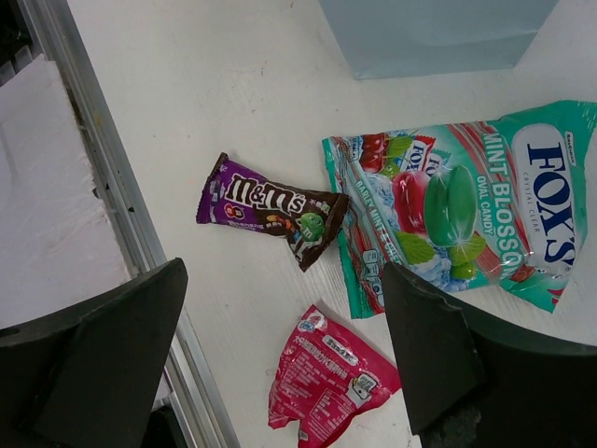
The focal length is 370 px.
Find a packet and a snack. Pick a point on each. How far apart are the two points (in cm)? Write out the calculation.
Packet: at (332, 378), depth ≈ 27.8 cm
Snack: at (239, 198), depth ≈ 28.2 cm
Gap in the image plane ≈ 15.5 cm
Depth gap = 28.2 - 27.8 = 0.4 cm
Distance = √(gap in the image plane² + depth gap²) = √(15.5² + 0.4²) = 15.5 cm
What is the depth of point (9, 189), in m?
0.404
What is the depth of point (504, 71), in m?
0.249
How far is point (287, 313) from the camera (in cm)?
30.2
